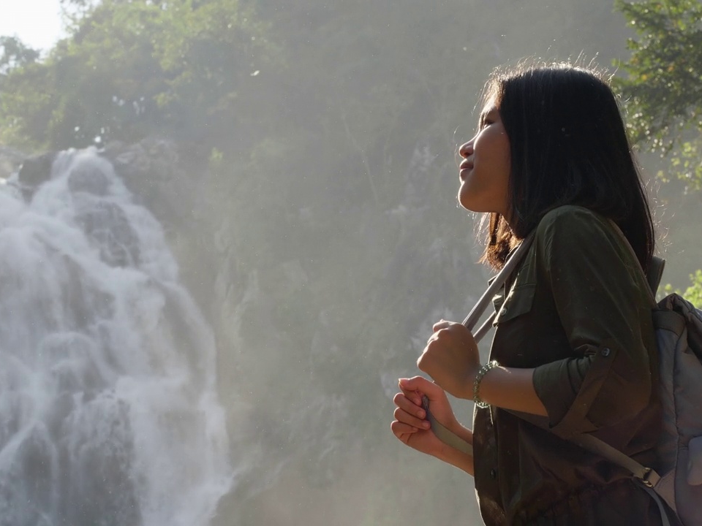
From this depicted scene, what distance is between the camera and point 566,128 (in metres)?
1.46

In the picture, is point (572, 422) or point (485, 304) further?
point (485, 304)

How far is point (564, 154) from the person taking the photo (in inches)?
57.1

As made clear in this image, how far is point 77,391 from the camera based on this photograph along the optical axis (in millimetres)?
16765

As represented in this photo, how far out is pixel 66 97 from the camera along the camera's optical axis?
24.2 meters

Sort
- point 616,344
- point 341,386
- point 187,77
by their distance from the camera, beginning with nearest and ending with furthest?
1. point 616,344
2. point 341,386
3. point 187,77

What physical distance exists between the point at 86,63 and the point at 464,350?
1006 inches

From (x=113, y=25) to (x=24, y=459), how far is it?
606 inches

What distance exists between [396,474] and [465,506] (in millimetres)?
1765

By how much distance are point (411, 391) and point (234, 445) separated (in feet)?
58.6

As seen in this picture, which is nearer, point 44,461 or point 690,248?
point 44,461

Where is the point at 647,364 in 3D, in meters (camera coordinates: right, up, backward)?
(0.44, -0.15, -1.15)

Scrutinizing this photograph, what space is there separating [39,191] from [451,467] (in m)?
11.6

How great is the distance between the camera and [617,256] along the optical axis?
4.01 feet

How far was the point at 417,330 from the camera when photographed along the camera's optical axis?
20358mm

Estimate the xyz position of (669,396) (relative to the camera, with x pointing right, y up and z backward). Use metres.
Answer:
(0.48, -0.20, -1.18)

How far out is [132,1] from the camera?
2700cm

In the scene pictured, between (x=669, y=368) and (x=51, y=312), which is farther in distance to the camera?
(x=51, y=312)

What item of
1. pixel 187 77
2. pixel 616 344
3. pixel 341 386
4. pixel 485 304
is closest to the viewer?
pixel 616 344

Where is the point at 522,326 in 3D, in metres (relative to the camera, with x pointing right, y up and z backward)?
(0.28, -0.11, -1.30)

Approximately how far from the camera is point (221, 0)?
24.1m

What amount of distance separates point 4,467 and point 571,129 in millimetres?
16265

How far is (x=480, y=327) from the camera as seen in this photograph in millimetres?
1570
